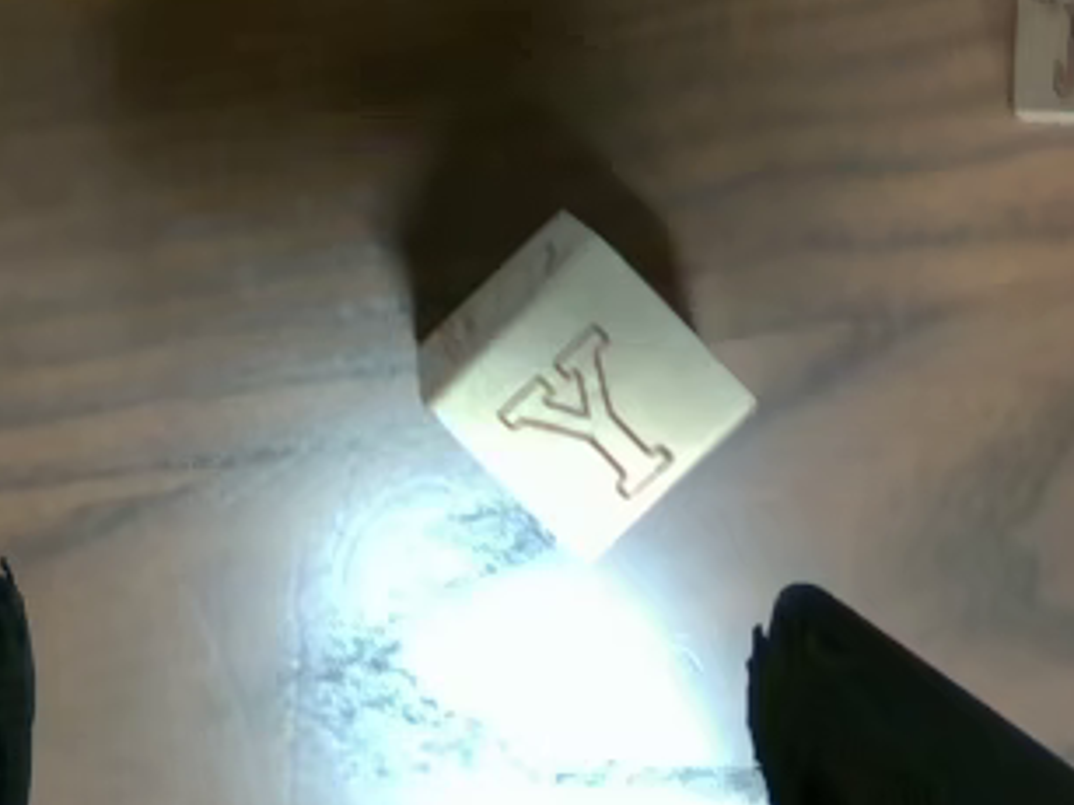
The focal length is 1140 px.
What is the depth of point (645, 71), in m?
0.164
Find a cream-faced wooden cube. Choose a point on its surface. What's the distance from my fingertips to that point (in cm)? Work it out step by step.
Where the fingertips would meet: at (385, 643), depth ~ 9.5 cm
Cream-faced wooden cube: at (578, 386), depth ~ 13.9 cm
Ahead = object depth - fingertip depth = 13.9 - 9.5 = 4.4 cm
Right of the fingertips ~ 2.3 cm
Down from the fingertips ~ -1.6 cm
Distance = sqrt(ahead**2 + right**2 + down**2) = sqrt(4.4**2 + 2.3**2 + (-1.6)**2) = 5.2 cm
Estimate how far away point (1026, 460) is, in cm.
17.1
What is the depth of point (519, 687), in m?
0.176
